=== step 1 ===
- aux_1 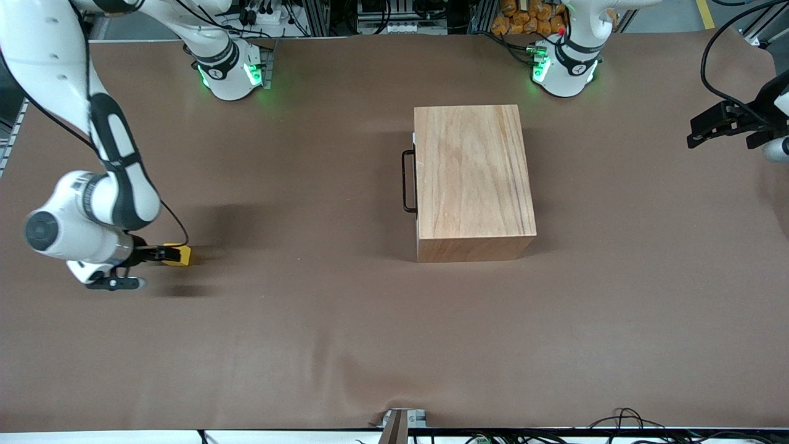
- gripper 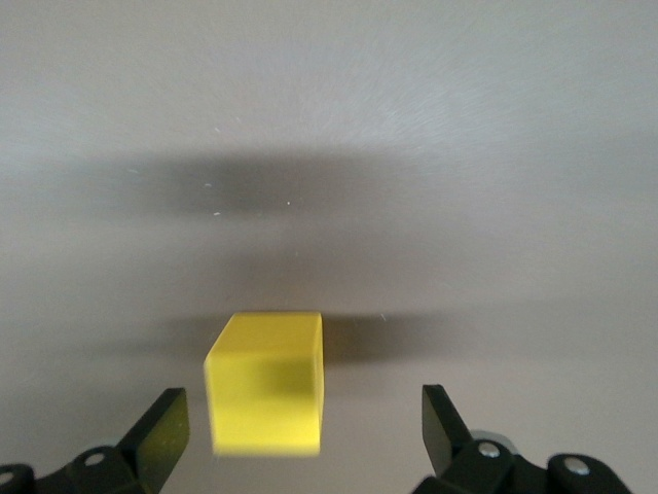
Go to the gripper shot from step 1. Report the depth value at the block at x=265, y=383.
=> roughly 0.181 m
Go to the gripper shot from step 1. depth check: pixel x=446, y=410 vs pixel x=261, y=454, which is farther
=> pixel x=261, y=454
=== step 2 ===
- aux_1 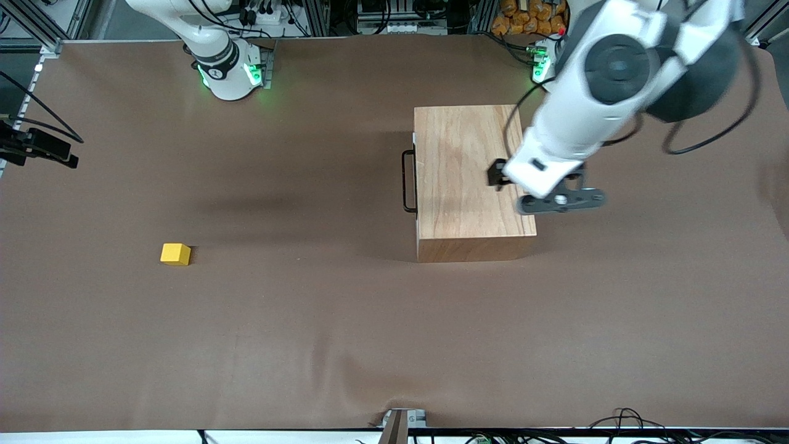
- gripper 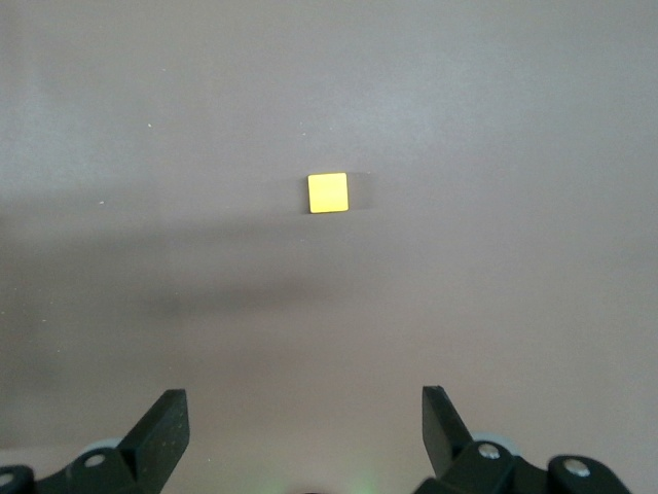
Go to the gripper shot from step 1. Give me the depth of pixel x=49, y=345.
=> roughly 0.233 m
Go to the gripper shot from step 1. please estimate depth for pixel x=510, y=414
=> roughly 0.232 m
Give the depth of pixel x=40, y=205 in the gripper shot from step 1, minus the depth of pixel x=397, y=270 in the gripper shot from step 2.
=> -0.380 m
